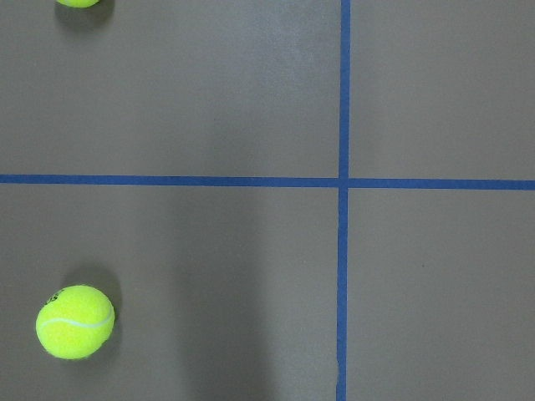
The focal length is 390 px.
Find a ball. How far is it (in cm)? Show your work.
Position in the image: (75, 321)
Edge pixels: (50, 297), (100, 347)
Size in the image = sqrt((100 - 50)^2 + (347 - 297)^2) = 71 px
Real size: about 6.6 cm
Depth = focal length * real size / size in the image = 390 * 6.6 / 71 = 36.3 cm
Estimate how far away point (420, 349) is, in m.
0.392
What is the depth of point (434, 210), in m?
0.398
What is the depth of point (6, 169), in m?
0.426
